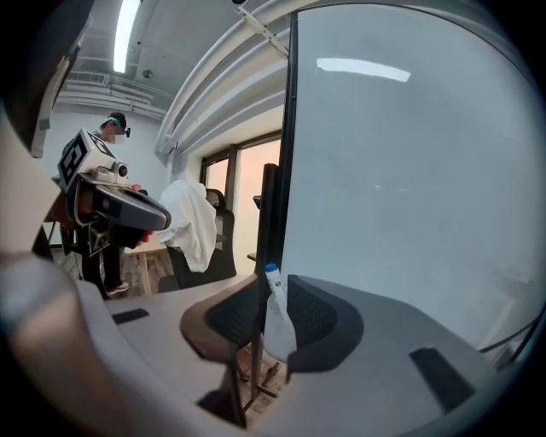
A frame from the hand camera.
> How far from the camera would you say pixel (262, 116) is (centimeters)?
About 93.6 centimeters
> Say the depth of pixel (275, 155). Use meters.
About 1.260 meters
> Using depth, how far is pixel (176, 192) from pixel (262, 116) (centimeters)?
About 89.2 centimeters
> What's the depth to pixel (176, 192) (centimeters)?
About 65.3 centimeters
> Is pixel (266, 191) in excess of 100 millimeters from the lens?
Yes
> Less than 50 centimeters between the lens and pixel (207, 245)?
No
